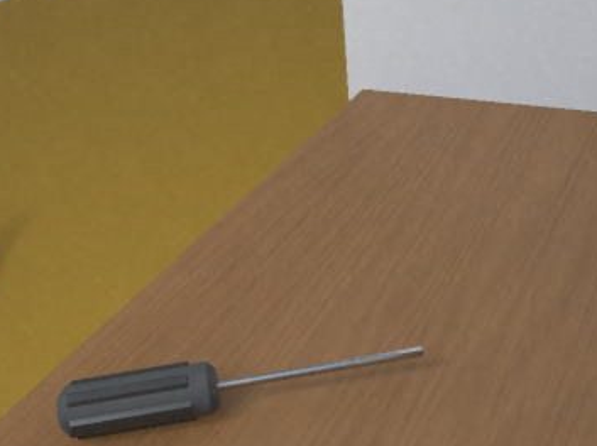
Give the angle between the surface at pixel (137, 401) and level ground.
54 deg

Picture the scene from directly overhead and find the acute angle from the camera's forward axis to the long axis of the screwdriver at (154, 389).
85 deg

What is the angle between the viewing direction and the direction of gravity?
58 deg

